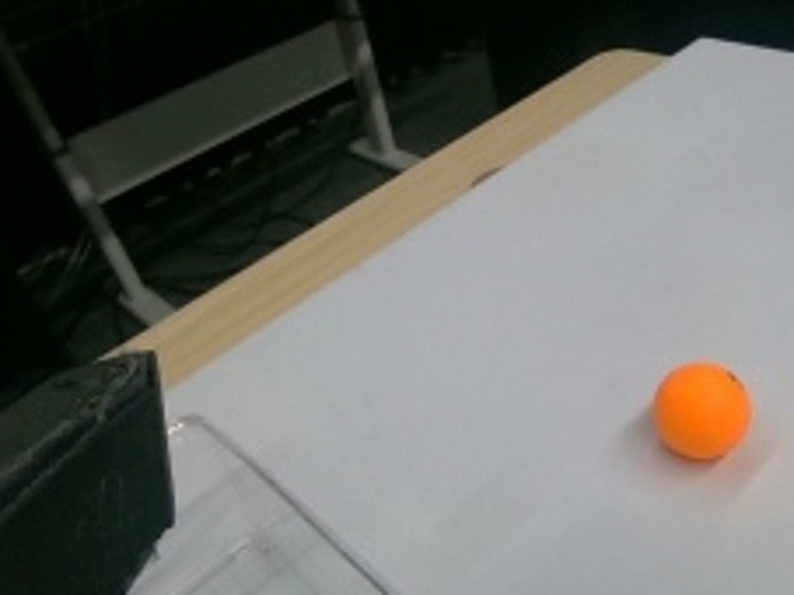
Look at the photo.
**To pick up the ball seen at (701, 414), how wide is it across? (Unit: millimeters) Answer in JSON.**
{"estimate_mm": 42}

